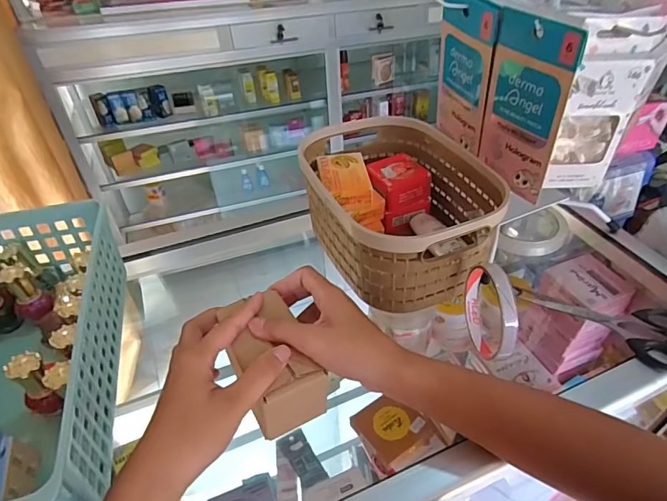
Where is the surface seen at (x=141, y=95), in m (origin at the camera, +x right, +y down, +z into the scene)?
(-0.646, -0.518, 1.604)

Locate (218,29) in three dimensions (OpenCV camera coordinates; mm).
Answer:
(-359, -697, 1516)

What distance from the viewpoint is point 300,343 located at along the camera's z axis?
313mm

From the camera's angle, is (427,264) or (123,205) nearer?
(427,264)

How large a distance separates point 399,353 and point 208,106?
1555 mm

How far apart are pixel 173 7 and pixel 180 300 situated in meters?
0.97

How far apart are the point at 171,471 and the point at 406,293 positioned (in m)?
0.23

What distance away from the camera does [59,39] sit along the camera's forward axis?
5.150 feet

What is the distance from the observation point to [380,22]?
1.67m

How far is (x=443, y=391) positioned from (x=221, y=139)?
164.5 centimetres

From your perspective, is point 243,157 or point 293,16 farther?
point 243,157

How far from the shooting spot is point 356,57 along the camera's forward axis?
1.76 m

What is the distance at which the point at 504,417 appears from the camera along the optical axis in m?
0.28

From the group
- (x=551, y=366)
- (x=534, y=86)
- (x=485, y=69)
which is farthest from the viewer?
(x=551, y=366)

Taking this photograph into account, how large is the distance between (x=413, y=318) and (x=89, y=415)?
38.4 cm

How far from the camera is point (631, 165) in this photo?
580mm

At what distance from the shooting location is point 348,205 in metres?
0.46

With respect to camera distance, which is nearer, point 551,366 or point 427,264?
point 427,264

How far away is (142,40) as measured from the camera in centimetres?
157.8

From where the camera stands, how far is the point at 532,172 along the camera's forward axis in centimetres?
38.2

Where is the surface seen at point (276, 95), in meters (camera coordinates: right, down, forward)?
(-0.206, -0.574, 1.736)

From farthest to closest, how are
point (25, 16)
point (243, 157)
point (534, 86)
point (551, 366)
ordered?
1. point (243, 157)
2. point (25, 16)
3. point (551, 366)
4. point (534, 86)

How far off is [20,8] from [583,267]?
66.24 inches
